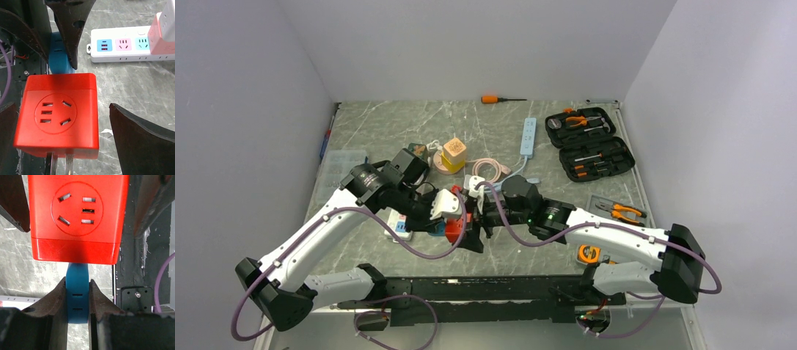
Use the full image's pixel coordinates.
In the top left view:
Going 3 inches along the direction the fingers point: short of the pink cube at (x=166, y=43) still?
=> yes
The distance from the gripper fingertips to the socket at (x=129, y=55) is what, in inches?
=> 10.2 inches
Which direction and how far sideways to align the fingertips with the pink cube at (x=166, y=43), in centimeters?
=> 18.9 centimeters right
